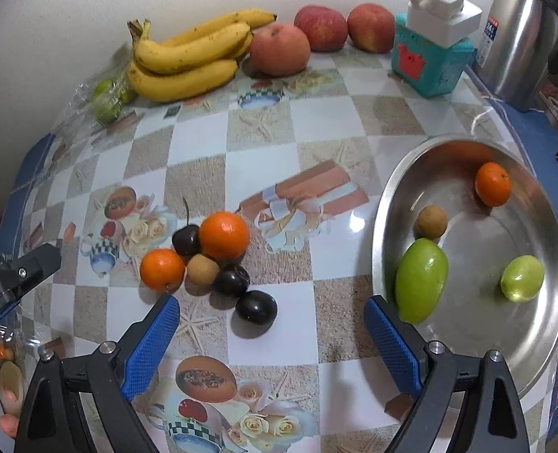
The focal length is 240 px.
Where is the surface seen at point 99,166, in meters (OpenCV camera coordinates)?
(-0.243, -0.084, 0.254)

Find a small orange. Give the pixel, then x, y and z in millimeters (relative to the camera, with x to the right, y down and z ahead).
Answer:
(161, 270), at (-85, 32, 159)

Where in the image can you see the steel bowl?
(389, 205)

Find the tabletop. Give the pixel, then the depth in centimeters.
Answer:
(309,125), 21.7 centimeters

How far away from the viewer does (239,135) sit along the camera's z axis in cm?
22.5

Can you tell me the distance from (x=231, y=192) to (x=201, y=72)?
0.17 m

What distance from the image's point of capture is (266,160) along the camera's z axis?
21.0 cm

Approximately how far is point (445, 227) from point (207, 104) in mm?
276

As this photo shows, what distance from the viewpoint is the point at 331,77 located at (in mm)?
242

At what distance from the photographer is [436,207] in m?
0.15

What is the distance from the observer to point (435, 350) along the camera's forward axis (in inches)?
2.55

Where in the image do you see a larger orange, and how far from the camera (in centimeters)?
[224, 234], 16.0 centimeters

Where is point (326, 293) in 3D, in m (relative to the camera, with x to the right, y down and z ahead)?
(0.034, 0.048, 0.167)

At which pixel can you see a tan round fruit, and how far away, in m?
[202,270], 0.165 m

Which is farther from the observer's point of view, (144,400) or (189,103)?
(189,103)

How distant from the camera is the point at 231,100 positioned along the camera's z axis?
24.8cm

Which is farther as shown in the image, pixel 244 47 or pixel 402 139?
pixel 244 47

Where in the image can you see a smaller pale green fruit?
[522, 277]

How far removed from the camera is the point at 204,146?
22.7cm

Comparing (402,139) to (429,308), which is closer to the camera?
(429,308)

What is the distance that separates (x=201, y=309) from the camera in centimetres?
17.6

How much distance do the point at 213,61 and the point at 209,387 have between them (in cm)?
34.4

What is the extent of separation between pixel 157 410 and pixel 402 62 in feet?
1.46
